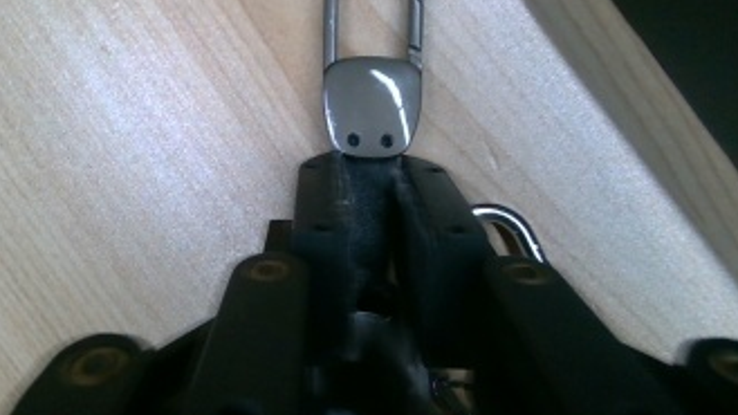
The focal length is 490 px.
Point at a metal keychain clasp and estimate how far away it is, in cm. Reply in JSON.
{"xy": [371, 84], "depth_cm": 8.7}
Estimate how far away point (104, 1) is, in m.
0.113
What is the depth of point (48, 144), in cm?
11.5
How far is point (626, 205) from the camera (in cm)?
10.9
